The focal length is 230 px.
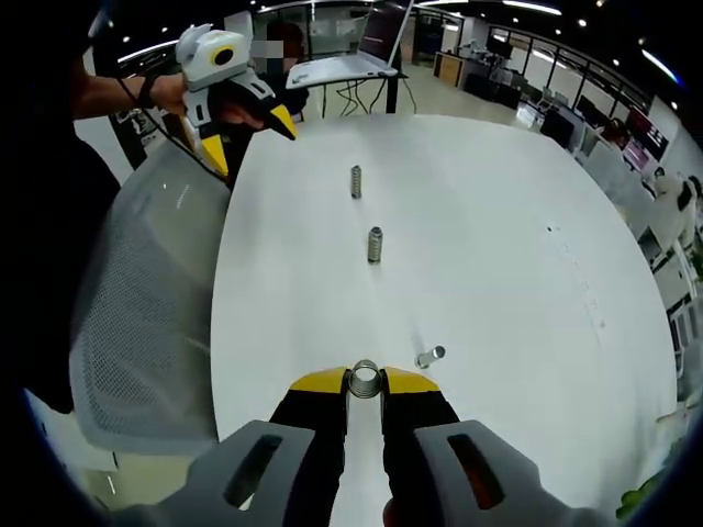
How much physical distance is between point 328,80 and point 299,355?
552mm

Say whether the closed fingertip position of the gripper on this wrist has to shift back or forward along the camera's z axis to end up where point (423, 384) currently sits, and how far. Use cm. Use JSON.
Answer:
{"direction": "back", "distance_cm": 3.8}

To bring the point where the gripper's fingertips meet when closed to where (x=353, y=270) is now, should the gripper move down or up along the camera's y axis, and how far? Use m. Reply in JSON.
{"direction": "up", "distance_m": 0.059}

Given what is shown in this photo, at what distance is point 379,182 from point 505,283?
26.1 centimetres

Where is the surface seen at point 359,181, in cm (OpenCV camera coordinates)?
(-0.1, -13.1, 33.4)

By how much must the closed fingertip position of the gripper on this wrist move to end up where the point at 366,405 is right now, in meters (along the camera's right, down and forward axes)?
(0.002, 0.078, 0.082)

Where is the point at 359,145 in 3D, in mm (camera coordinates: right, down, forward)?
(-1, -267, 456)

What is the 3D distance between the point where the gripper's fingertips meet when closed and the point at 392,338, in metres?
0.125

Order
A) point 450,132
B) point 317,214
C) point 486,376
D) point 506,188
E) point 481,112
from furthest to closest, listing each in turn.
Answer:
1. point 481,112
2. point 450,132
3. point 506,188
4. point 317,214
5. point 486,376

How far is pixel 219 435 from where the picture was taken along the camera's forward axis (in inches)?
6.93

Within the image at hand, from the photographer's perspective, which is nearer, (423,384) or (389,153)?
(423,384)

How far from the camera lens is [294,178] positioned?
39.3 cm

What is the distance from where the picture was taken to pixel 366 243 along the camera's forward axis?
31.3 cm

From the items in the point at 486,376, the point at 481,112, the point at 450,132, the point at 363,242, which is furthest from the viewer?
the point at 481,112

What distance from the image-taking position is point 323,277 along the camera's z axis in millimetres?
286

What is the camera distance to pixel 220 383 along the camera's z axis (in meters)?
0.210

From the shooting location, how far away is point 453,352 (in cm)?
23.5

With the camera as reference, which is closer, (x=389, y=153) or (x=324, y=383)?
(x=324, y=383)

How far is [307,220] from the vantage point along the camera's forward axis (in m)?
0.336

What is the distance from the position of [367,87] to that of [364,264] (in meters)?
4.037

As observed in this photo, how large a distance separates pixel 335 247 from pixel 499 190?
0.348 m

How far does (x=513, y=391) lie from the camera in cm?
20.4

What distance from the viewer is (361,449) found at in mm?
182

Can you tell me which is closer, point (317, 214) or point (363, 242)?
point (363, 242)

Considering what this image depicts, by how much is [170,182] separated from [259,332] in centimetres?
27.9

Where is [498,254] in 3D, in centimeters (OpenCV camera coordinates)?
(20.7, -2.2, 30.7)

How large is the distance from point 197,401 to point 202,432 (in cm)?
4.6
